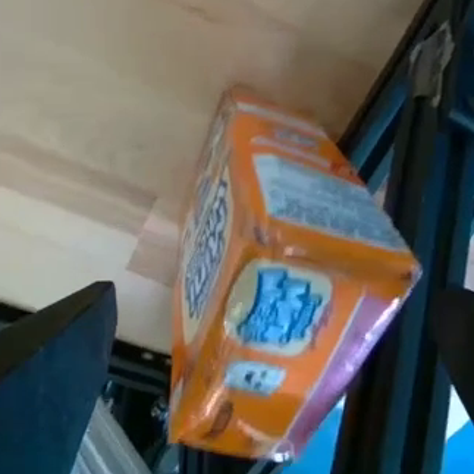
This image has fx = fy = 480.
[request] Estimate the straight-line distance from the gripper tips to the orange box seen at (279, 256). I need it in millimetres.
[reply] The fingertips are 15 millimetres from the orange box seen at (279, 256).
